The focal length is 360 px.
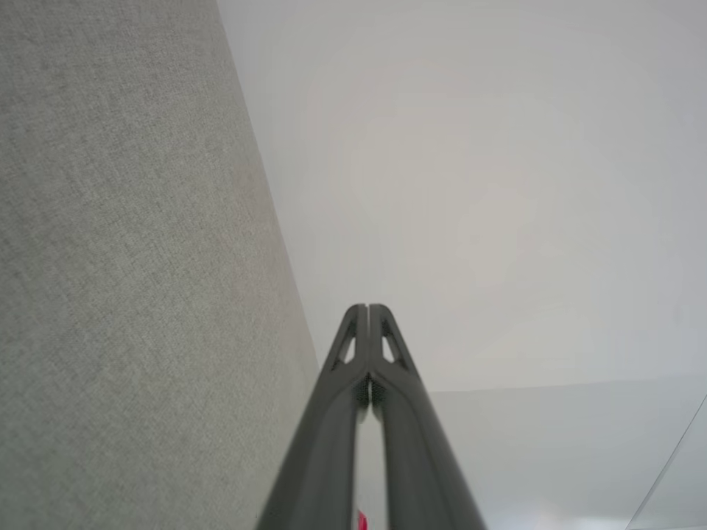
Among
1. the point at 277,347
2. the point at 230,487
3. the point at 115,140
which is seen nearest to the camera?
the point at 115,140

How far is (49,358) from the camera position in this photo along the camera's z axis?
0.147 meters

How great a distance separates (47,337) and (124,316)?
0.038m

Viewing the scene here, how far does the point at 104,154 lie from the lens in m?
0.177

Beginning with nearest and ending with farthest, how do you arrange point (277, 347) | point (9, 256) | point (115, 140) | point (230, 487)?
point (9, 256)
point (115, 140)
point (230, 487)
point (277, 347)

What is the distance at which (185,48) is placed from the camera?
255 mm

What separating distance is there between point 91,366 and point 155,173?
11.0 cm

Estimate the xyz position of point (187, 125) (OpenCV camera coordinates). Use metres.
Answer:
(-0.113, -0.095, 0.246)

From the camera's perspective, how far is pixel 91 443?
0.531ft

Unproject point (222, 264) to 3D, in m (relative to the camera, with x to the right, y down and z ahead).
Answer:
(-0.097, 0.000, 0.273)

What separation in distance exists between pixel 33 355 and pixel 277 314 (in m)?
0.230

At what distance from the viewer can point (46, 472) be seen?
0.469 ft

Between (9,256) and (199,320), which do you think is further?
(199,320)

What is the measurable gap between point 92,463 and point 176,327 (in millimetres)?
77

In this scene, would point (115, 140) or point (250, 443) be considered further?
point (250, 443)

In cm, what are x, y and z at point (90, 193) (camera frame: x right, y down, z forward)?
(-12.1, -3.3, 16.8)

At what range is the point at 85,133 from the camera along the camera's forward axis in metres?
0.167

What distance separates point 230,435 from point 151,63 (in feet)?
0.818

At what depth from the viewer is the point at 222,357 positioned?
262mm

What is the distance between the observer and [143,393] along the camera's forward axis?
19.1 centimetres

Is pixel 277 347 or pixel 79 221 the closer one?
pixel 79 221

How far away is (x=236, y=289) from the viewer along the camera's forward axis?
289 millimetres

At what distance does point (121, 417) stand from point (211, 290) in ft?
0.320
